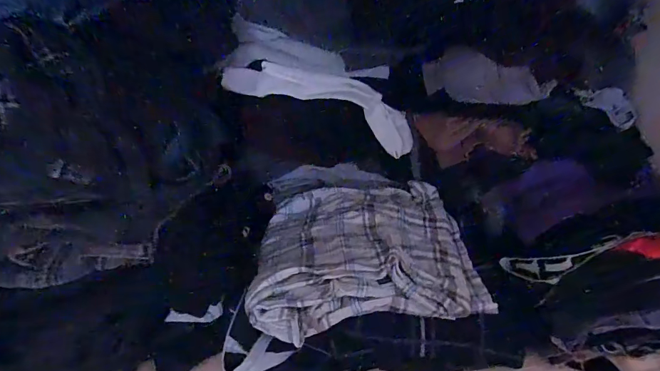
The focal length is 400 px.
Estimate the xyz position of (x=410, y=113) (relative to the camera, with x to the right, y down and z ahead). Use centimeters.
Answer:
(11.0, -9.7, 53.8)

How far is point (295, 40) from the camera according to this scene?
531 mm

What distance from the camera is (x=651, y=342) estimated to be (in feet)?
1.117

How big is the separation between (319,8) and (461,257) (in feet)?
1.187

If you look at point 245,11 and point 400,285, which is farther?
point 245,11

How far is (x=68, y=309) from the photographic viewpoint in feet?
1.180

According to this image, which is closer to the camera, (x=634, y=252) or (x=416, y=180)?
(x=634, y=252)

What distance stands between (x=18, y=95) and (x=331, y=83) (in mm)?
345

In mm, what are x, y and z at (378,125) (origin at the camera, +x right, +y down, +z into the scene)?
(66, -81, 538)

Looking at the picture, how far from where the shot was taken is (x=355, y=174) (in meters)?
0.590

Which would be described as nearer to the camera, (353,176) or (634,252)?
(634,252)

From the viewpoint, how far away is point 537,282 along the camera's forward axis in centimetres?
38.9

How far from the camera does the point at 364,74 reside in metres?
0.541

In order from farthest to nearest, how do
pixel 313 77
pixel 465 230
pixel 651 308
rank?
pixel 313 77 → pixel 465 230 → pixel 651 308

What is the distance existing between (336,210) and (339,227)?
0.044 m

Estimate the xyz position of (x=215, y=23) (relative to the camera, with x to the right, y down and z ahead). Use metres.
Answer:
(-0.143, -0.203, 0.496)

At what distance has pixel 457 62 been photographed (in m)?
0.492

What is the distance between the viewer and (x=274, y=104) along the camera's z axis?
1.828 feet

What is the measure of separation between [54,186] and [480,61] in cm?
47.1

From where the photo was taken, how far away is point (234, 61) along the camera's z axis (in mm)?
517

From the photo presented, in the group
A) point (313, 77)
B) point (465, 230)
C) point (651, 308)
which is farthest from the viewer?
point (313, 77)

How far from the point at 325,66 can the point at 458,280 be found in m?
0.325

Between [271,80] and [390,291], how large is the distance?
12.58 inches
